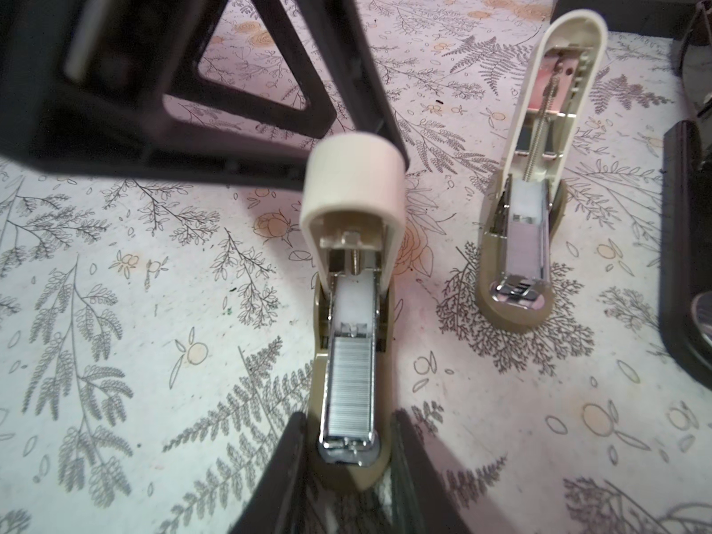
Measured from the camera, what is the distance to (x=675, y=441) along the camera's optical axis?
0.321 feet

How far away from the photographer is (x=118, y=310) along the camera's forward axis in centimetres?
13.0

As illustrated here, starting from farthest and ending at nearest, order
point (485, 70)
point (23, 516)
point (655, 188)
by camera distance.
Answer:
point (485, 70), point (655, 188), point (23, 516)

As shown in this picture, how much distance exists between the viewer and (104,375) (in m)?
0.115

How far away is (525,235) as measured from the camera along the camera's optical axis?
0.397ft

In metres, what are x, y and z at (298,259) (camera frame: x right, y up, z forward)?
(-0.027, 0.004, 0.141)

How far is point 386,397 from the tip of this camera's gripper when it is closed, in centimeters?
1.5

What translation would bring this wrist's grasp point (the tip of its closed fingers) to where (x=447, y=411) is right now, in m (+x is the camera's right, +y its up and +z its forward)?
(0.034, 0.002, 0.009)

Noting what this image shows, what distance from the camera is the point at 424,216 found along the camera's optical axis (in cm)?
15.3

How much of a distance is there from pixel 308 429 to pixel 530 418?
73 mm

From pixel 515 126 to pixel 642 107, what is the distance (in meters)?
0.147

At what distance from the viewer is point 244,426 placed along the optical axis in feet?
0.341

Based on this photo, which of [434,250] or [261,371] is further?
[434,250]

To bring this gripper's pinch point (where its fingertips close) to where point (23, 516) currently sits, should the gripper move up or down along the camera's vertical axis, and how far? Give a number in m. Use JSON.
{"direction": "down", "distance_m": 0.024}

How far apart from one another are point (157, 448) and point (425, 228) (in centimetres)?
13.5

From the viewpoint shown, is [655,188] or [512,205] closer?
[512,205]

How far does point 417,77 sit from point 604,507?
250 millimetres

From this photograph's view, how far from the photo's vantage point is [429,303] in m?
0.127

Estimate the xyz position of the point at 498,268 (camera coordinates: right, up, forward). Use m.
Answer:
(0.056, 0.000, 0.120)

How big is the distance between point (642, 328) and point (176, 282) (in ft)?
0.638

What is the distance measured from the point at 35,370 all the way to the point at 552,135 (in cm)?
22.7

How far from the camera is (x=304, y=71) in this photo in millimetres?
131

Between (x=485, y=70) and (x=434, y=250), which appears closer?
(x=434, y=250)

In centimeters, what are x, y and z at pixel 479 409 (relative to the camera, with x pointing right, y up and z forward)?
(4.2, -4.5, 10.4)

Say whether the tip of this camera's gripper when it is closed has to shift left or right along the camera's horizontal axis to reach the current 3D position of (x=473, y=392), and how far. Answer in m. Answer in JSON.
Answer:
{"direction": "right", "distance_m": 0.044}

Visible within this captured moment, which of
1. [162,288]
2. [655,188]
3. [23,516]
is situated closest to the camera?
[23,516]

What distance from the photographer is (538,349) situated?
0.377 feet
